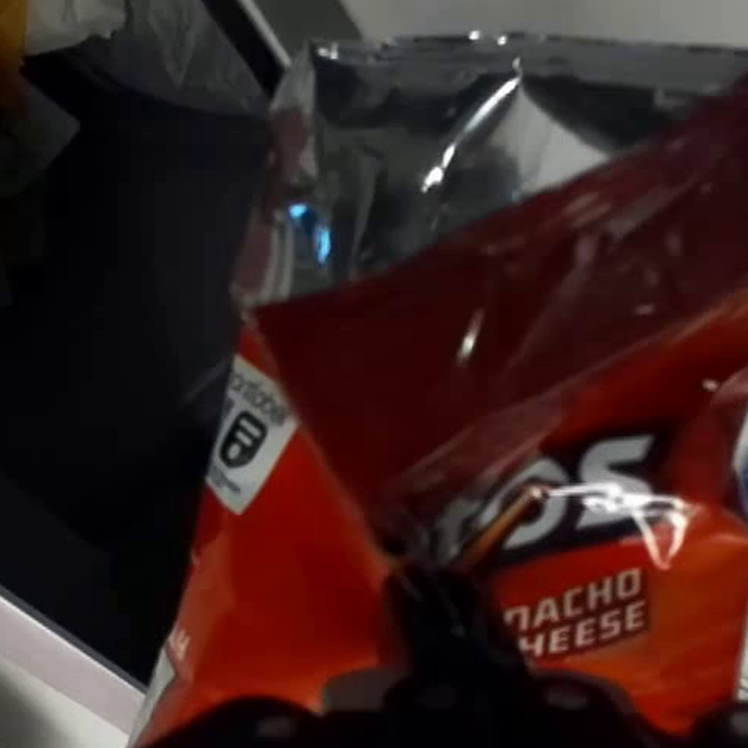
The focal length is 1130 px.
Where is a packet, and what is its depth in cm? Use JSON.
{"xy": [514, 275], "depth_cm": 14.1}
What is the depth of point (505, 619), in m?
0.156
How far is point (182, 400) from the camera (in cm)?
55.2
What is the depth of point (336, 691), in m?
0.153
